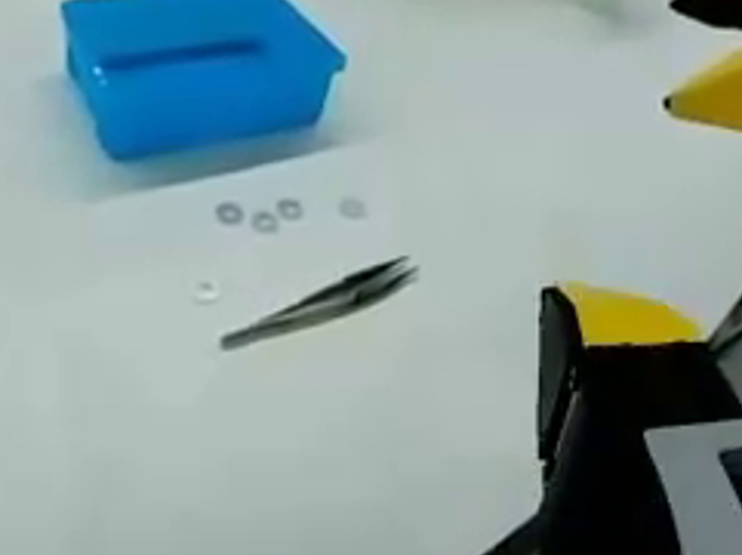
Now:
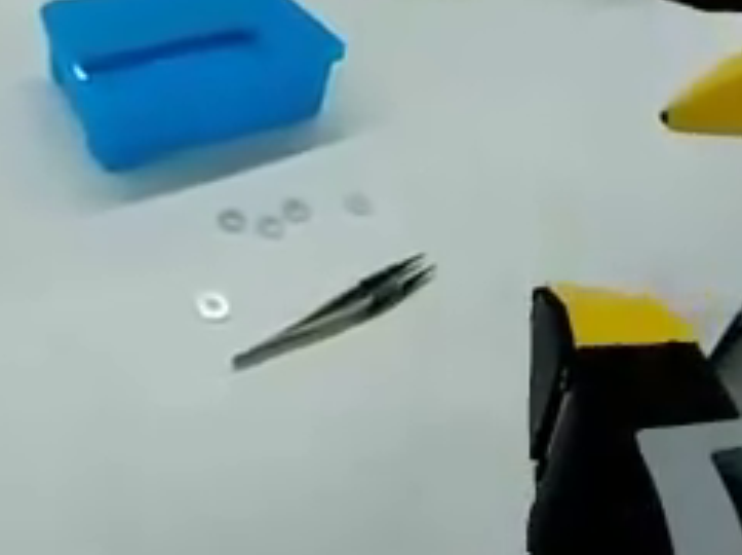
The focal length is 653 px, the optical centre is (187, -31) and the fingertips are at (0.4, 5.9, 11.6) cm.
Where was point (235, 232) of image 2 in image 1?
[231, 224]
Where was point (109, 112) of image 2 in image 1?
[121, 108]
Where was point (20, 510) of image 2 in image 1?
[7, 477]
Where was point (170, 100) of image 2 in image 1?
[180, 100]
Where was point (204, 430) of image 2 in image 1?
[190, 406]
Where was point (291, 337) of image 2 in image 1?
[277, 322]
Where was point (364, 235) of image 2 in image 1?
[356, 236]
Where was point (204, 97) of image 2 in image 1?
[212, 96]
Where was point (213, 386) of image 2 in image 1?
[202, 367]
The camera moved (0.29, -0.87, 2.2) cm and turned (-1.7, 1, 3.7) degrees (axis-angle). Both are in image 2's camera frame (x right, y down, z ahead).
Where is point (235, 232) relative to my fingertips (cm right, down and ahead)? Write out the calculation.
In image 1: (231, 224)
Lens distortion: large, but it has little effect on this depth
Without the rotation = (231, 224) rotated by (1.7, -1, -3.7) degrees = (235, 199)
Parallax in y = 199 - 232 = -33 px
Pixels from centre = 199 - (-31) = 230 px
Depth = (focal length · move down - pixels from centre · move ahead) / parallax = (653 · (-0.87) - 230 · 2.2) / (-33) = (-568.11 - 506) / (-33) = -1074.11 / (-33) = 32.5 cm
Right of the camera ≈ 2.5 cm
Down from the camera ≈ 13.9 cm
From the fingertips = (right, down, depth) - fingertips = (2.5, 13.9, 32.5) - (0.4, 5.9, 11.6) = (2.1, 8.0, 20.9) cm
Is that point where the fingertips would close? no
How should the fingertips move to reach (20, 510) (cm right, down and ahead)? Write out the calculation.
In image 1: (7, 477)
Lens distortion: too large to triangulate
Estimated depth ≈ 18.2 cm
Right of the camera ≈ -6.5 cm
Down from the camera ≈ 20.9 cm
From the fingertips = (right, down, depth) - fingertips = (-6.5, 20.9, 18.2) - (0.4, 5.9, 11.6) = (-6.9, 15.0, 6.6) cm
Is that point where the fingertips would close? no
